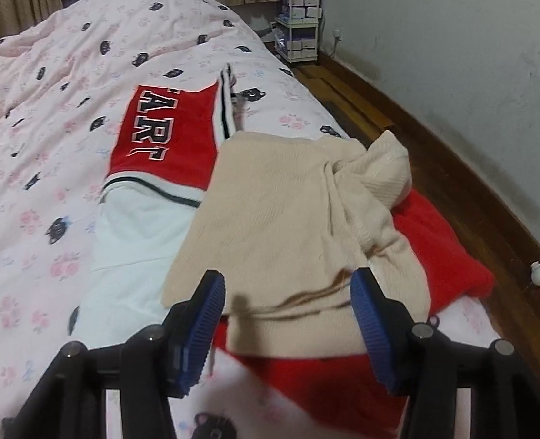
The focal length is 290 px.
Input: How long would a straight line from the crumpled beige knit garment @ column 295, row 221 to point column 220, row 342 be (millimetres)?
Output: My estimate is 82 millimetres.
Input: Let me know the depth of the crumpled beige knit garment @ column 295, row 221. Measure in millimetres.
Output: Depth: 164 millimetres.
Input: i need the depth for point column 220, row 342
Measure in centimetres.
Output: Its depth is about 15.7 centimetres.
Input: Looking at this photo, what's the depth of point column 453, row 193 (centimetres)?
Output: Estimated at 92.1 centimetres.
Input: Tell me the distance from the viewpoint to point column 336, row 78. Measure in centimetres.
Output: Somewhere near 151.5 centimetres.
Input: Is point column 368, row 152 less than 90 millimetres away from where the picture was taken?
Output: No.
